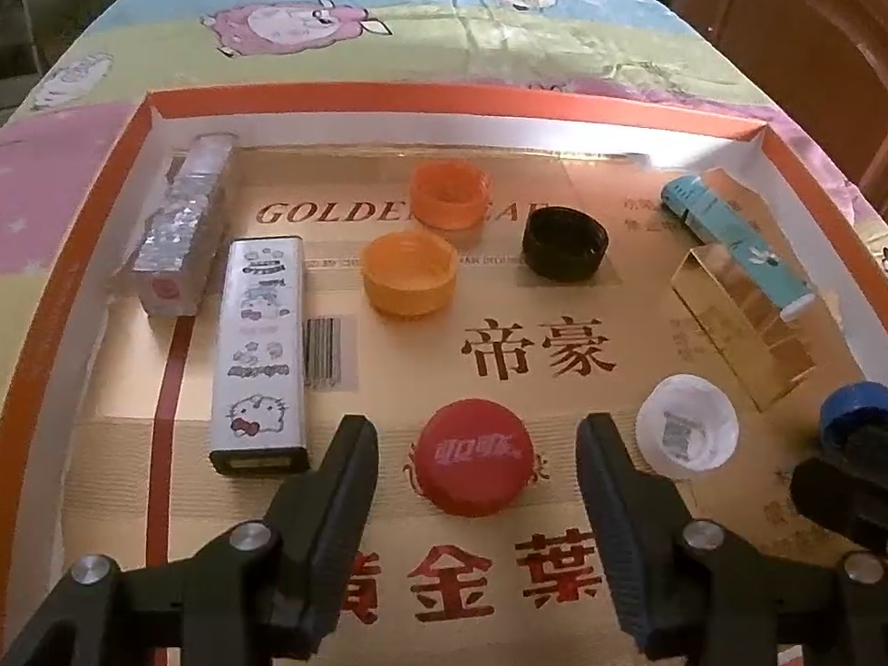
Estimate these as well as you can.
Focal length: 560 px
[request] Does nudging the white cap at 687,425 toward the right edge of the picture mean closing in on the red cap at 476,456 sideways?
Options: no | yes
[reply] no
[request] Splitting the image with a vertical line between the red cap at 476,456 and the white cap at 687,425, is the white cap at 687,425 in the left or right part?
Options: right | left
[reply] right
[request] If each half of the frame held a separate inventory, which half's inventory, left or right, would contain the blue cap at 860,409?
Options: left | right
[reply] right
